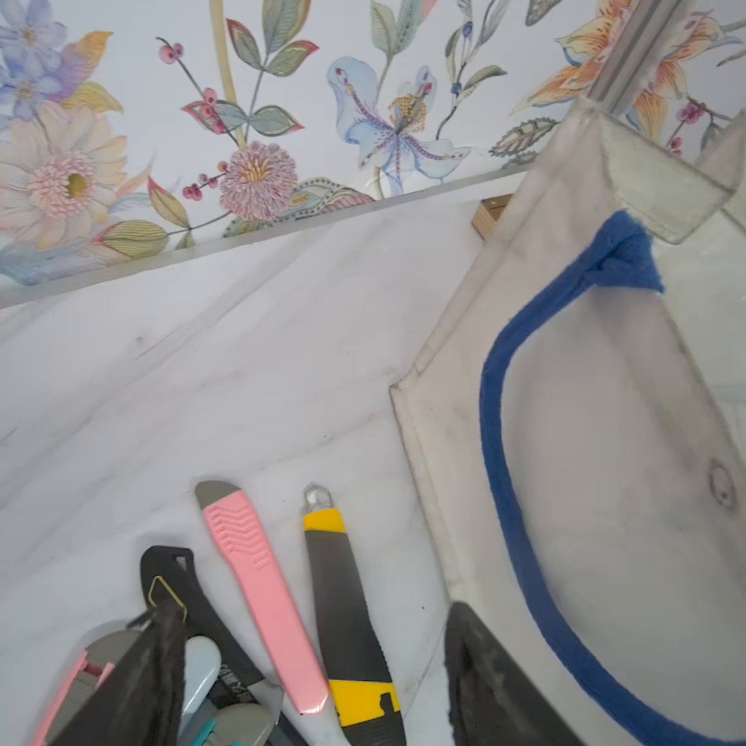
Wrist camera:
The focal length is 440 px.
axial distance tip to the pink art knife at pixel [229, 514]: 0.18 meters
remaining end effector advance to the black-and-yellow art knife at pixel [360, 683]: 0.10 meters
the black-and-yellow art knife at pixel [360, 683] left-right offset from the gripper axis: right: 0.03 meters
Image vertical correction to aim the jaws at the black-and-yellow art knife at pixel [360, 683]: down
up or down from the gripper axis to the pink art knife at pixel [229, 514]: down
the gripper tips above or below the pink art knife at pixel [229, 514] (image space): below
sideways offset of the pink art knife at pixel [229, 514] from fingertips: left: 0.06 meters
